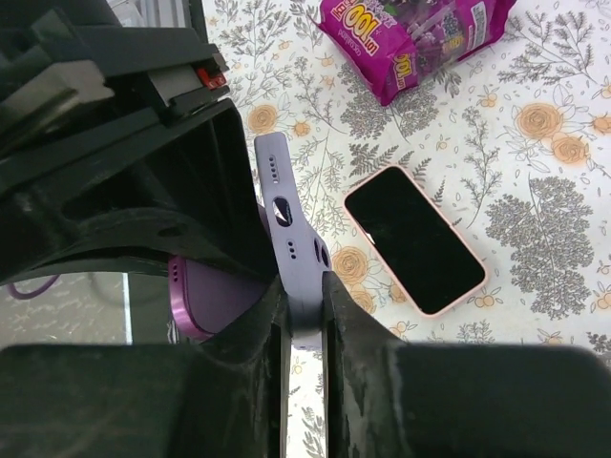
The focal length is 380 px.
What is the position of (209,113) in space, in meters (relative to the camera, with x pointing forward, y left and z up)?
(0.124, 0.033, 0.040)

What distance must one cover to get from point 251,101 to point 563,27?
1.161ft

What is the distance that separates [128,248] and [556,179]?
37.7 centimetres

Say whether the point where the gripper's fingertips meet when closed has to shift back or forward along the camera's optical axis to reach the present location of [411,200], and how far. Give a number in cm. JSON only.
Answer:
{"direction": "forward", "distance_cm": 22.3}

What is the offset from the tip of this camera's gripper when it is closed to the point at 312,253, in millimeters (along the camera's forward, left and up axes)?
(-29, -3, 13)

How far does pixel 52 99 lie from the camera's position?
61 millimetres

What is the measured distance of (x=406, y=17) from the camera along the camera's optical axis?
1.166ft

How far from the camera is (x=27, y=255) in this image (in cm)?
6.8

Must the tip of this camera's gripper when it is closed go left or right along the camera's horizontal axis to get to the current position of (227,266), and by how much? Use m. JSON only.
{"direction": "left", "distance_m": 0.030}

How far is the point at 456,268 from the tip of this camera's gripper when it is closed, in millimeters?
240

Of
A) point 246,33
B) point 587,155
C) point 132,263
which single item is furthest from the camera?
point 246,33

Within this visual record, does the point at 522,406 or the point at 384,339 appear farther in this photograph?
the point at 384,339

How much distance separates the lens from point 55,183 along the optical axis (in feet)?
0.22

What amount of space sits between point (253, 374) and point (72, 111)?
0.181 feet

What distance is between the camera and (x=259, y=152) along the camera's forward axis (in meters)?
0.14

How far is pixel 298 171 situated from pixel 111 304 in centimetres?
28.1

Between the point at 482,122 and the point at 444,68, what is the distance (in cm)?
7.9

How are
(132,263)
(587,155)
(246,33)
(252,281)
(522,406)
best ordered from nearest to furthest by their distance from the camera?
(522,406) < (132,263) < (252,281) < (587,155) < (246,33)

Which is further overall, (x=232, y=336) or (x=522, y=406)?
(x=232, y=336)

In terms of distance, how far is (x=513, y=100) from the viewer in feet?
1.25

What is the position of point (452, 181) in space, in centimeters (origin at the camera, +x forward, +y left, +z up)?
(37.8, -14.6, 5.2)

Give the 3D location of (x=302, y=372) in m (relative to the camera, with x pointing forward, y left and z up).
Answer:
(0.373, 0.007, -0.139)

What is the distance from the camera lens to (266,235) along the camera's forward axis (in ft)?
0.56

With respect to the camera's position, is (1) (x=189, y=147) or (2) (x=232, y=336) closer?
(2) (x=232, y=336)

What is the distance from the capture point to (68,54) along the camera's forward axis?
6.2cm

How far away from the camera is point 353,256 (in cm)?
38.8
